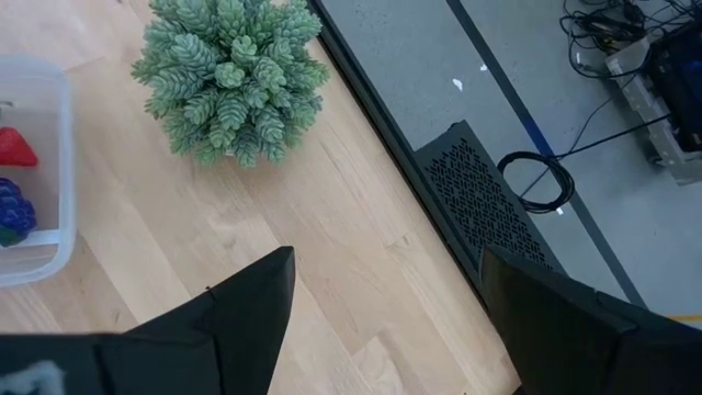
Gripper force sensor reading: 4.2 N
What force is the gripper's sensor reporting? The gripper's force sensor is reporting 4.2 N.
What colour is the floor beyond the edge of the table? Grey
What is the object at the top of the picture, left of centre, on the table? It is a green succulent-like plant.
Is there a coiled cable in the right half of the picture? Yes, a coiled black cable is there.
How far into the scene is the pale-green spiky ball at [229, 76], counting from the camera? about 0.8ft
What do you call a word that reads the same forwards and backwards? A palindrome
